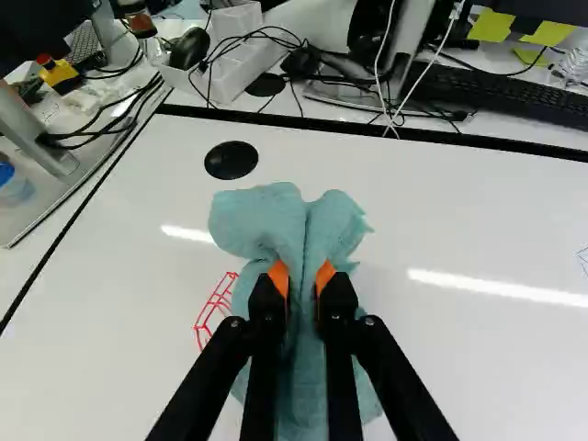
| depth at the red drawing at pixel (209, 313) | 24.0 cm |
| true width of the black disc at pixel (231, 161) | 8.5 cm |
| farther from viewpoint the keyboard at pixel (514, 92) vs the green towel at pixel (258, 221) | the keyboard |
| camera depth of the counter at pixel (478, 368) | 21.8 cm |
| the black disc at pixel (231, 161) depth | 35.1 cm |
